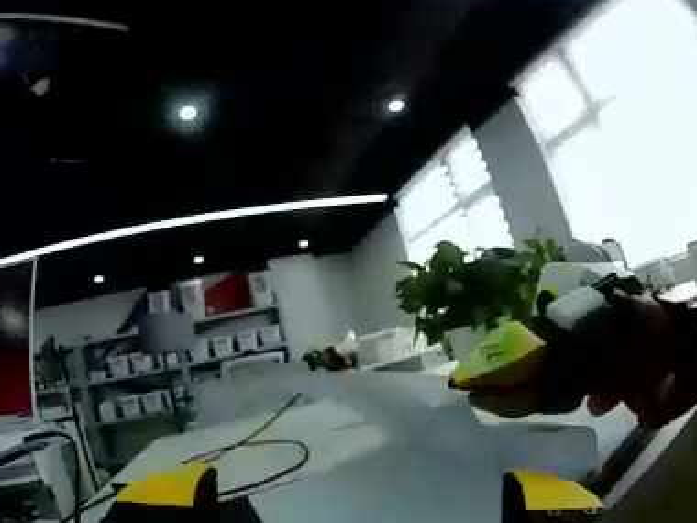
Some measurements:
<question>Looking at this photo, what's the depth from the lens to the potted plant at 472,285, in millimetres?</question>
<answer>about 804 millimetres</answer>
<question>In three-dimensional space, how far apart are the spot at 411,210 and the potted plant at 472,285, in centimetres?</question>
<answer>about 384.3 centimetres</answer>
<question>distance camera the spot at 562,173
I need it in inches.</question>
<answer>about 103.3 inches</answer>
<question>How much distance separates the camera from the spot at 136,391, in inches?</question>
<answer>about 181.5 inches</answer>
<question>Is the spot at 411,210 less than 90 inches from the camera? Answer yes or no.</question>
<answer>no</answer>
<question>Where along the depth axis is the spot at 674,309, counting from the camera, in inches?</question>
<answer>about 7.4 inches</answer>
